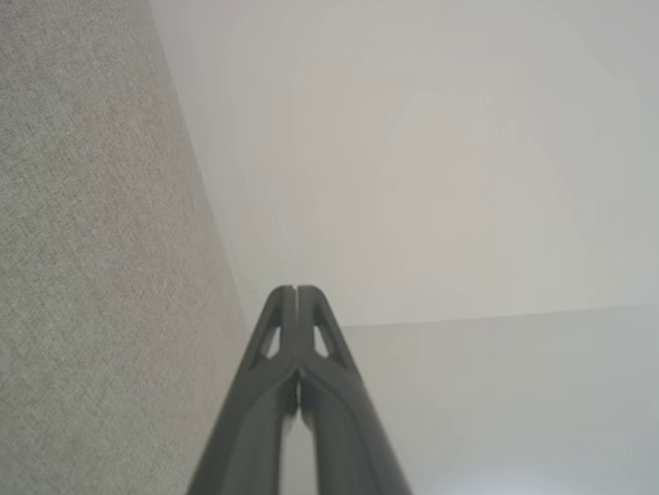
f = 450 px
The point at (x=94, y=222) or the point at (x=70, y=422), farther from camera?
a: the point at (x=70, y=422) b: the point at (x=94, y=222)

b

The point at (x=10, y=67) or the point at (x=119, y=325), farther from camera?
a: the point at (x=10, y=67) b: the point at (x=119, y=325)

b

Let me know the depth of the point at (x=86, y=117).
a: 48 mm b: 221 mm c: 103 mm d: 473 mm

b

